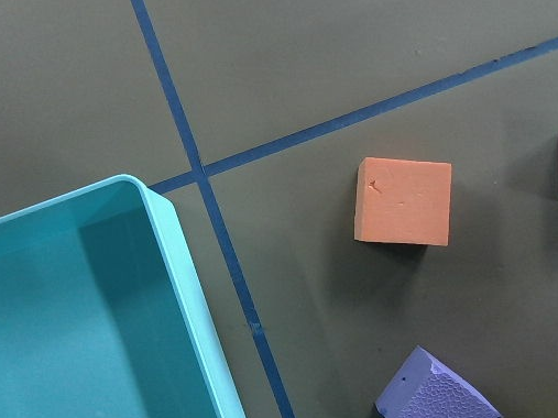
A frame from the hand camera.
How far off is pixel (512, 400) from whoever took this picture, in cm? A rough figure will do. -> 41
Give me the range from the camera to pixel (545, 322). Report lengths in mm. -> 412
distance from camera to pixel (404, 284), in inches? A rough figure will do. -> 16
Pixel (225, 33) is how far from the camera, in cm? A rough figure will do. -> 43
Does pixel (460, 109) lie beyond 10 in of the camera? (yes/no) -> Yes.
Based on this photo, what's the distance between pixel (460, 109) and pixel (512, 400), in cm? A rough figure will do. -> 24
